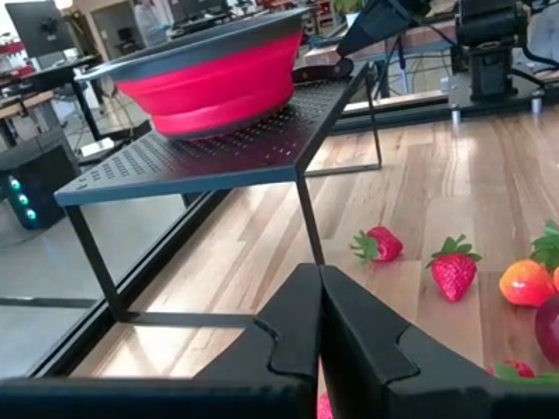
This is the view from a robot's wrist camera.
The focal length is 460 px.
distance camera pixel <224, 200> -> Close to 0.669 meters.
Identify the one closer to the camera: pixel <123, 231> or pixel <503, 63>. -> That's pixel <503, 63>.
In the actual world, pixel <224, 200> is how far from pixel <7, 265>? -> My estimate is 2.768 meters.
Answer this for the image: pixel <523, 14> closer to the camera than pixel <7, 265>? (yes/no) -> Yes
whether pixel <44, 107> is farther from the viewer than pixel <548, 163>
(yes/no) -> Yes
